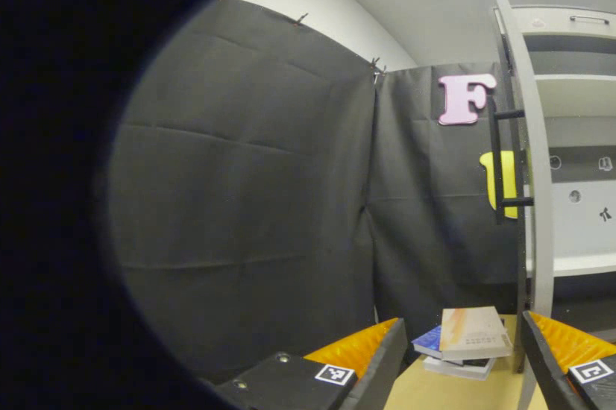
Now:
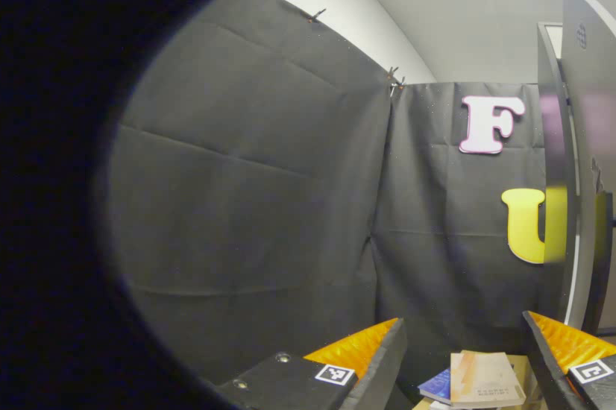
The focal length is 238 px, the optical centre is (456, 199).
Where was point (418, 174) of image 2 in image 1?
[403, 148]
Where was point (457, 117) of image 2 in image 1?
[435, 95]
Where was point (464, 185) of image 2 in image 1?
[445, 153]
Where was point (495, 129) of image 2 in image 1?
[470, 102]
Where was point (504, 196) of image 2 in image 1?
[482, 159]
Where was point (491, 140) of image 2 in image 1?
[467, 112]
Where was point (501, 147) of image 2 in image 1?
[476, 118]
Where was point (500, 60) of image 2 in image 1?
[478, 42]
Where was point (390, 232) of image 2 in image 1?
[382, 201]
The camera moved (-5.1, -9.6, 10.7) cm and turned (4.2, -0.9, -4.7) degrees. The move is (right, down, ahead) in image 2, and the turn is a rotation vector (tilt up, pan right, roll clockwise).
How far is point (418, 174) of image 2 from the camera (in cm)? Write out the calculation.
Match in image 1: (403, 148)
Lens distortion: too large to triangulate
Estimated depth ≈ 101.2 cm
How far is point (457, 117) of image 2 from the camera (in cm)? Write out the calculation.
Match in image 1: (435, 95)
Lens distortion: too large to triangulate
Estimated depth ≈ 107.2 cm
